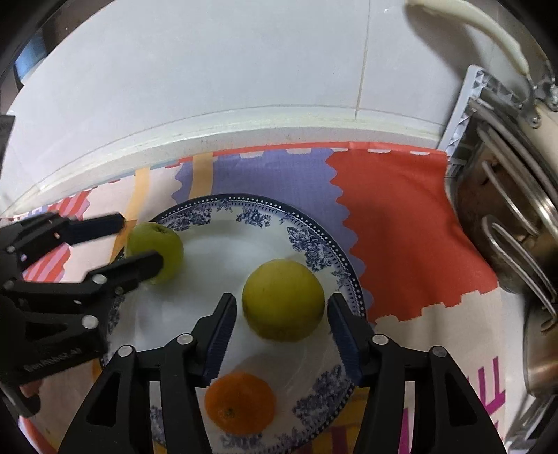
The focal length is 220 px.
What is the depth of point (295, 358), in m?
0.126
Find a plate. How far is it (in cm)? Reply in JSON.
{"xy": [229, 234], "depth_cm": 17.8}
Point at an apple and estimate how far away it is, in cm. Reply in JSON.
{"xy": [146, 237], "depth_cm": 13.2}
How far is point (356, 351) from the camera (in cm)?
6.7
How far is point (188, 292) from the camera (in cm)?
15.4
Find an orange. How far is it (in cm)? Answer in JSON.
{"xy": [239, 399], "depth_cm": 8.8}
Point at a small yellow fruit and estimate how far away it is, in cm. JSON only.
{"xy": [283, 301], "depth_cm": 9.6}
